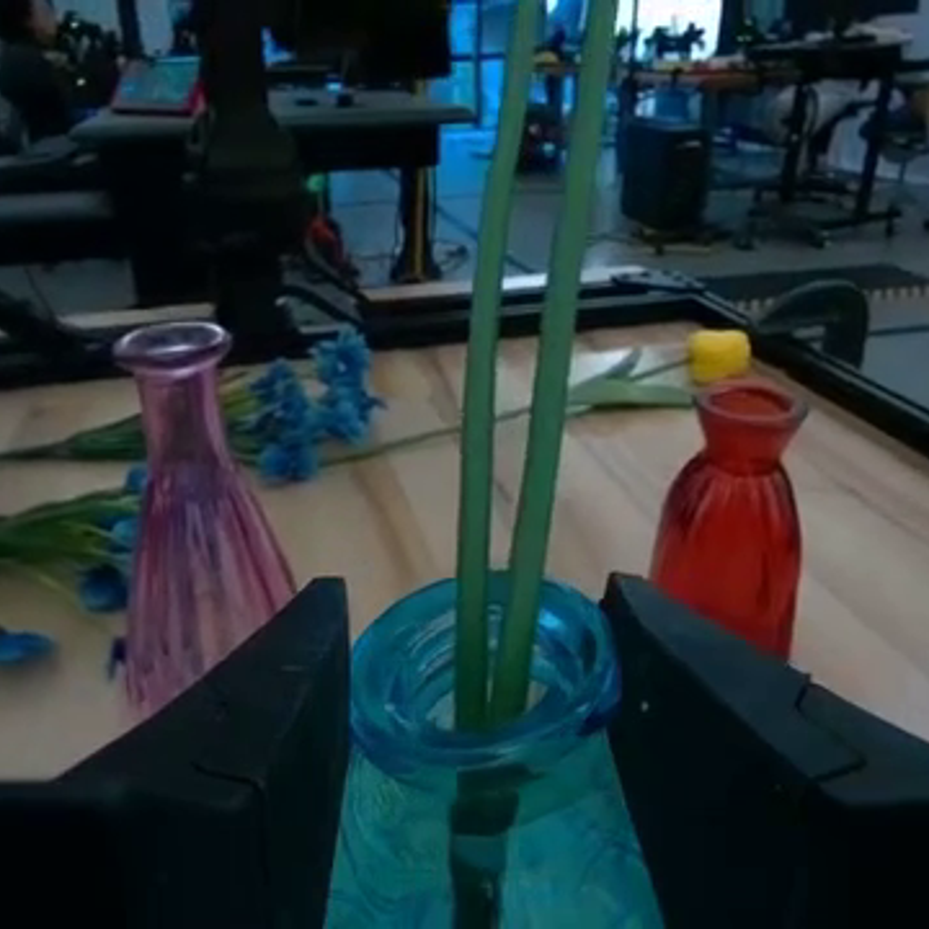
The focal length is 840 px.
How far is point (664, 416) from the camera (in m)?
0.523
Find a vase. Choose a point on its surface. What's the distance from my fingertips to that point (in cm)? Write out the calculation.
Where the fingertips would meet: pixel (484, 611), depth: about 10.9 cm
Vase: pixel (731, 532), depth: about 28.1 cm
Forward = object depth - fingertip depth = 28.1 - 10.9 = 17.2 cm
Right of the fingertips: about 10.0 cm
Down from the fingertips: about 0.3 cm
Straight-line distance = sqrt(forward^2 + right^2 + down^2) = sqrt(17.2^2 + 10.0^2 + 0.3^2) = 19.9 cm
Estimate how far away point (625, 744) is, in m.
0.094
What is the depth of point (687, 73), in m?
4.278
